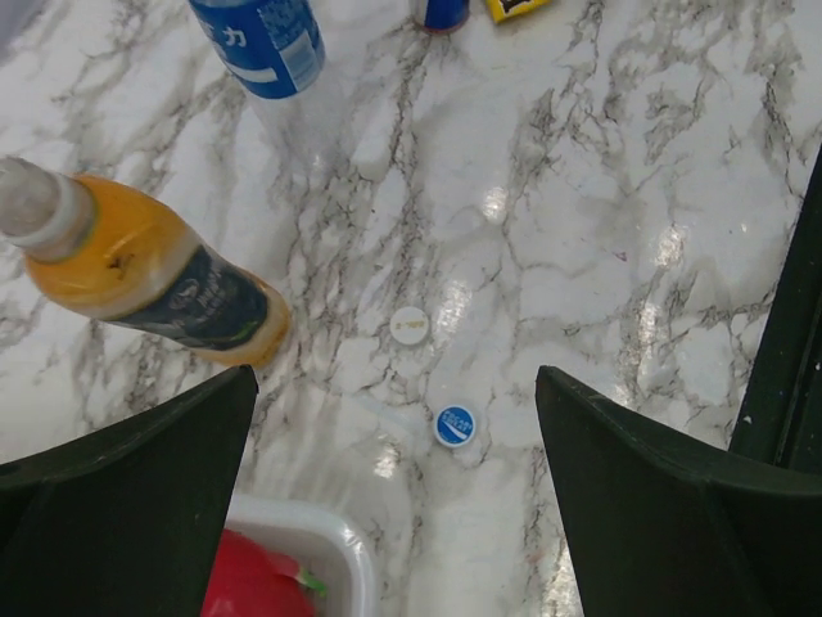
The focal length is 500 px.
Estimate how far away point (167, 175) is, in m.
0.42
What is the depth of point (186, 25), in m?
0.46
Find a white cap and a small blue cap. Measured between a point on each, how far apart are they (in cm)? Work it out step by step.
White cap: pixel (39, 198), depth: about 18.1 cm
Small blue cap: pixel (455, 427), depth: about 33.9 cm
Offset in the image plane: about 20.2 cm
Depth offset = 33.9 - 18.1 = 15.8 cm
Straight-line distance = sqrt(offset in the image plane^2 + depth offset^2) = sqrt(20.2^2 + 15.8^2) = 25.6 cm
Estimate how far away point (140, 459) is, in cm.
9.0
